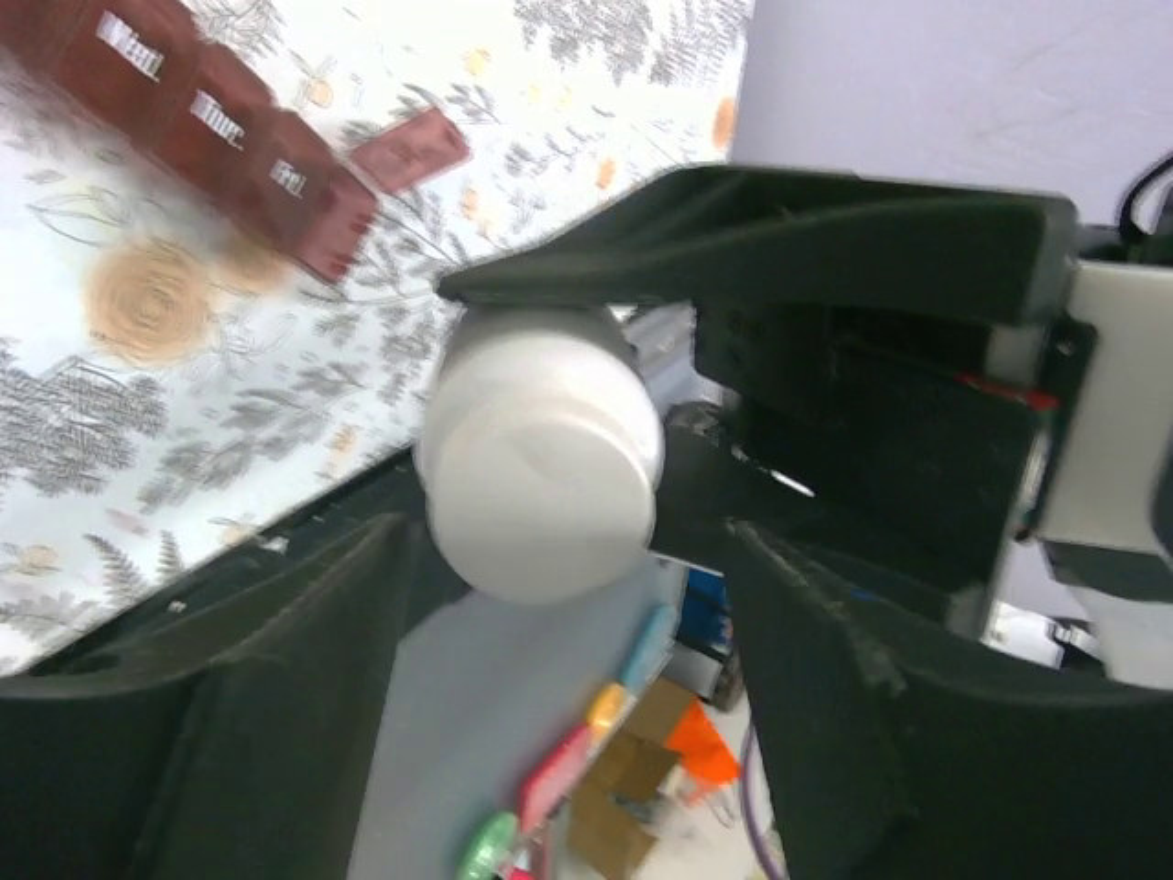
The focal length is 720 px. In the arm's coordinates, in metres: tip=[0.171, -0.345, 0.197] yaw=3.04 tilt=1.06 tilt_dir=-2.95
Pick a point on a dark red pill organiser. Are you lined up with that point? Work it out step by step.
Dark red pill organiser: at (132, 63)
Going straight down, the gripper lands at: (82, 337)
Error right in the image ~ 0.030 m
Error up in the image ~ 0.074 m
Image right, in the arm's axes = (cos(yaw), sin(yaw)) = (cos(3.04), sin(3.04)) = (-0.995, 0.101)
Image up, in the arm's axes = (-sin(yaw), cos(yaw)) = (-0.101, -0.995)
Move = error right * image right + error up * image up = 0.030 * (-0.995, 0.101) + 0.074 * (-0.101, -0.995) = (-0.037, -0.071) m
Goal = tip + move = (0.171, -0.345) + (-0.037, -0.071) = (0.134, -0.416) m
Distance to move = sqrt((-0.037)**2 + (-0.071)**2) = 0.080 m
Lined up (within 0.02 m)? 0.080 >= 0.02, so no
